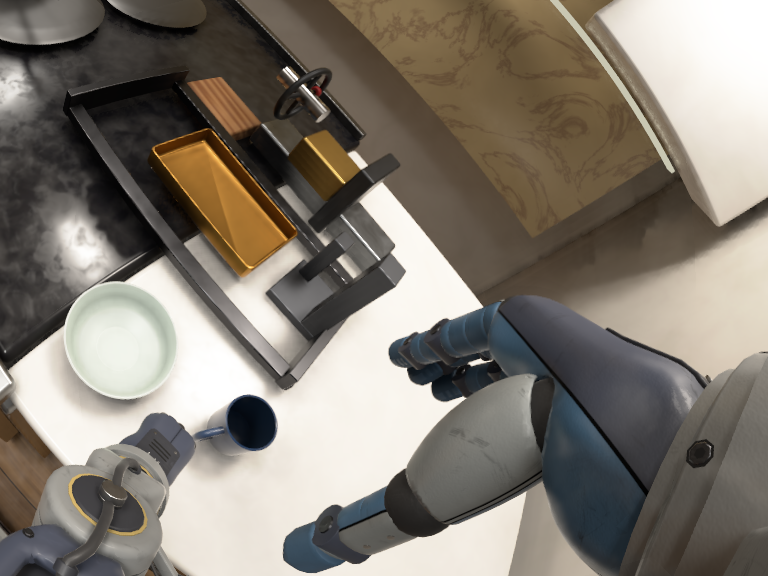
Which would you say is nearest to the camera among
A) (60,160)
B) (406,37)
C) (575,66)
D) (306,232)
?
(60,160)

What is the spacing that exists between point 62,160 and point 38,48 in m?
0.34

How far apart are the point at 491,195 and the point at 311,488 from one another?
232.4 centimetres

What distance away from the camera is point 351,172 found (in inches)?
32.96

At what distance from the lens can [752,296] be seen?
95.7 centimetres

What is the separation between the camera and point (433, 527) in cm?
8.1

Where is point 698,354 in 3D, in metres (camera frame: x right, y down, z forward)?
(1.042, 0.220, 1.014)

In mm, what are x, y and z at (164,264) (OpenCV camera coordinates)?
(-350, -38, 567)

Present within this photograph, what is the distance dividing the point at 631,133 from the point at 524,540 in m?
1.84

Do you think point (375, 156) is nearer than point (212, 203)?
No

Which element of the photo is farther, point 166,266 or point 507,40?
point 507,40

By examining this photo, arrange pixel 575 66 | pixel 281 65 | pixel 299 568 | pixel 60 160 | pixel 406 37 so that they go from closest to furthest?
pixel 299 568
pixel 60 160
pixel 281 65
pixel 575 66
pixel 406 37

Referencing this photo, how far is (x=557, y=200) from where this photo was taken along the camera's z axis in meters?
1.94

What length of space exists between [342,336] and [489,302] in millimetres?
2076

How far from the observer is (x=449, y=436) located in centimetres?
7.9

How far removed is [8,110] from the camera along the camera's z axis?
429mm

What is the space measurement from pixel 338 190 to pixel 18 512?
1.38m

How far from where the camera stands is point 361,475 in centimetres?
64.6

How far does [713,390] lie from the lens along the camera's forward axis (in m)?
0.04

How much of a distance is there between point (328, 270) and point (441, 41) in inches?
62.48

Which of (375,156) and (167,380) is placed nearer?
(167,380)

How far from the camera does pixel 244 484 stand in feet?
1.64

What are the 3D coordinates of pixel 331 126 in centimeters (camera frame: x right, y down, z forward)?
(-15.9, -49.0, 113.0)
